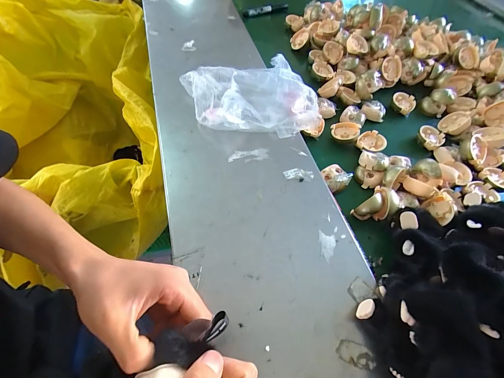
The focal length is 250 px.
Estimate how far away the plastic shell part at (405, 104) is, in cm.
52.9
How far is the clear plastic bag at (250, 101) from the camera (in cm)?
45.6
